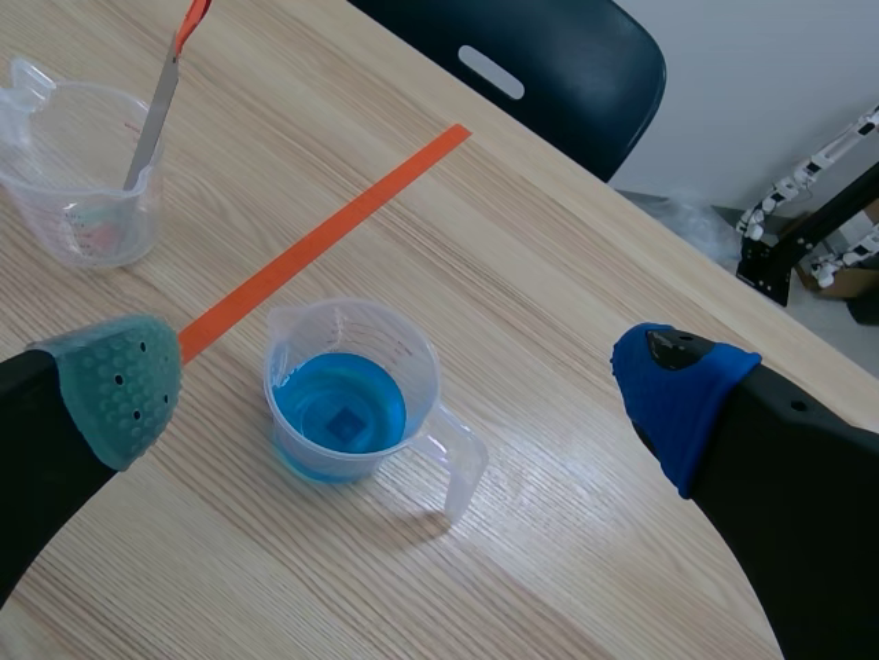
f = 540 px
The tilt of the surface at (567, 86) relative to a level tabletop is 71 deg.
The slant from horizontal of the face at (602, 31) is 47 deg.
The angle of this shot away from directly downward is 35 deg.
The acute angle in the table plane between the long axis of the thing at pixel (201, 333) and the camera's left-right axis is 55 deg.
